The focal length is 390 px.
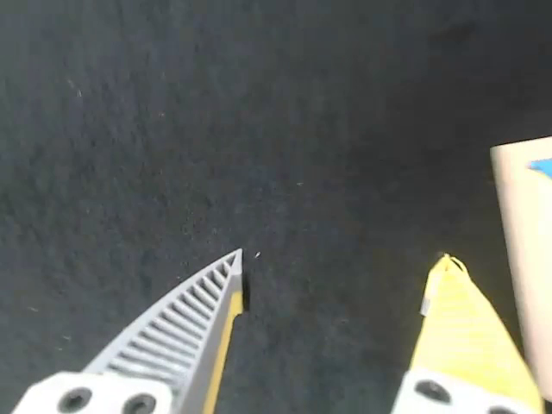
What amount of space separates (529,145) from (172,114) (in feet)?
0.570

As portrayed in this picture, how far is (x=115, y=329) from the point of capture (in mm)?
208

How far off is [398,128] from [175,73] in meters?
0.117

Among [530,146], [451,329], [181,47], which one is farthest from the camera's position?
[181,47]

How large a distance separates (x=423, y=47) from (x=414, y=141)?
45 millimetres

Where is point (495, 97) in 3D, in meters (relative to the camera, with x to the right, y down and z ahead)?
(0.107, -0.049, 0.185)

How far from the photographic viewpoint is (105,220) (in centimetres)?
21.3

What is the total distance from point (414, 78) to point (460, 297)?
0.120 m

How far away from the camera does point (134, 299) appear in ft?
0.681

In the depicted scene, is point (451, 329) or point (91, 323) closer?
point (451, 329)

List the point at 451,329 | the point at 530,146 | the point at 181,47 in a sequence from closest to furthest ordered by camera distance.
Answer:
the point at 451,329 → the point at 530,146 → the point at 181,47

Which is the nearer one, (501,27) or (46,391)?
(46,391)

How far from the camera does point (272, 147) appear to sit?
0.200m

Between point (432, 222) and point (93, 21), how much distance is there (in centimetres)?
20.5

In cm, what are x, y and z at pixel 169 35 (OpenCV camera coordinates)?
(-5.1, -8.7, 20.7)

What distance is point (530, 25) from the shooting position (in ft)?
0.597

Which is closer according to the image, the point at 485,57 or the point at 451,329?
the point at 451,329

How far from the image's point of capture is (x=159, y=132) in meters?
0.209

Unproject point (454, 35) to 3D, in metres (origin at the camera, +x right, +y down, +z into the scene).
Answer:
(0.089, -0.079, 0.187)

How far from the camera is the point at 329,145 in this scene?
0.641 feet

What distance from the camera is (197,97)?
8.09 inches

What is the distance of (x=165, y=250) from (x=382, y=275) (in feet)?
0.366

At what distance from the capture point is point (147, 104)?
0.687 ft
